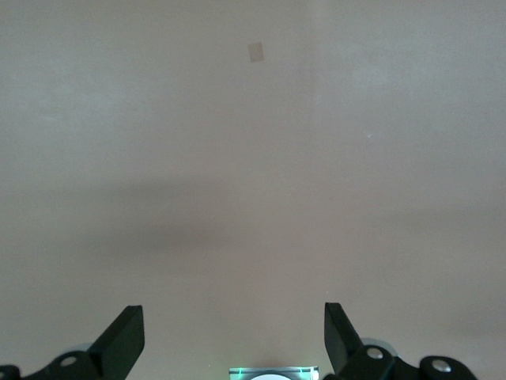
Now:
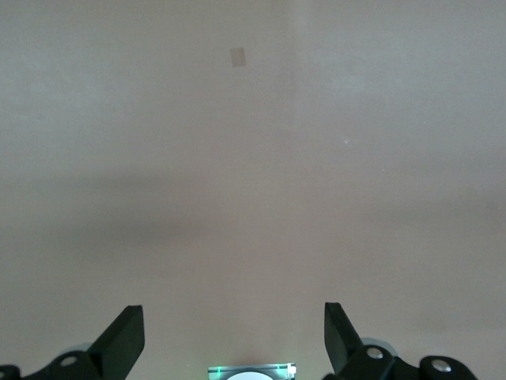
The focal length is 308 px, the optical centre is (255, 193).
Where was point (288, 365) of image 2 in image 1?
[311, 368]
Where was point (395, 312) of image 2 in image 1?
[424, 315]
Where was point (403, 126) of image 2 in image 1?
[430, 117]
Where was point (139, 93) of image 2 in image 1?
[159, 92]
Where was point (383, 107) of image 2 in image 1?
[408, 98]
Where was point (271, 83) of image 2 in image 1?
[290, 77]
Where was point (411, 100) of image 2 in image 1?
[438, 90]
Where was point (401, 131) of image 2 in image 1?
[427, 123]
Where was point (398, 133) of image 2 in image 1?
[424, 125]
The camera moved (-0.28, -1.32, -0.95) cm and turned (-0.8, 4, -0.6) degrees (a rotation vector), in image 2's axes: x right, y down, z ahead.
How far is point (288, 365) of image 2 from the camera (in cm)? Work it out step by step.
Same point in image 1: (311, 368)
Lens distortion: small
With the camera's turn undone = (311, 368) rotated by (0.8, -4, 0.6) degrees = (287, 361)
Disparity in y = 361 - 365 = -4 px, too small to triangulate
Depth ≈ 69.0 cm
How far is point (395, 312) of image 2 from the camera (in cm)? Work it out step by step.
Same point in image 1: (424, 315)
Lens distortion: small
With the camera's turn undone = (424, 315) rotated by (0.8, -4, 0.6) degrees = (395, 308)
Disparity in y = 308 - 312 = -4 px, too small to triangulate
Depth ≈ 66.6 cm
